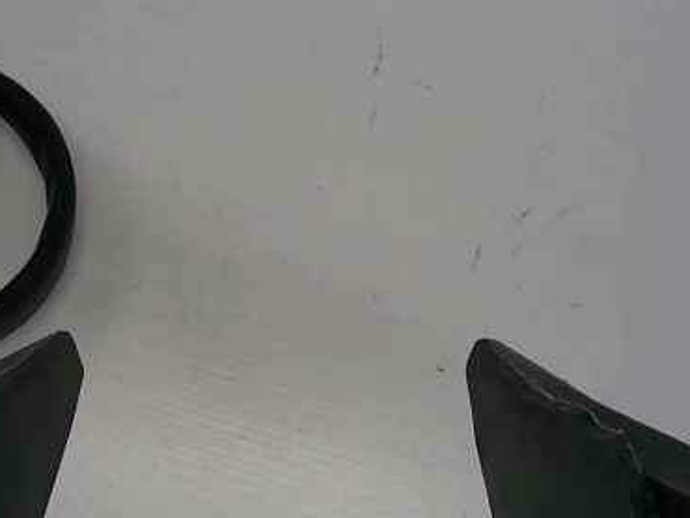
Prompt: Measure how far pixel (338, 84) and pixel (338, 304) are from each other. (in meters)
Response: It comes to 0.135 meters.

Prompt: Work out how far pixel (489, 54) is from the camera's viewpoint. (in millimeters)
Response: The camera is 469 millimeters from pixel (489, 54).

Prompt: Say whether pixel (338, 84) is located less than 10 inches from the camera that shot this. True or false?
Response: false

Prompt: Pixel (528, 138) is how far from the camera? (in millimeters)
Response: 454 millimeters.

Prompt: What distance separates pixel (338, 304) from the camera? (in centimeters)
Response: Depth: 39.1 centimeters.

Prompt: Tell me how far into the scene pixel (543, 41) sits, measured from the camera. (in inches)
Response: That's 19.0 inches.

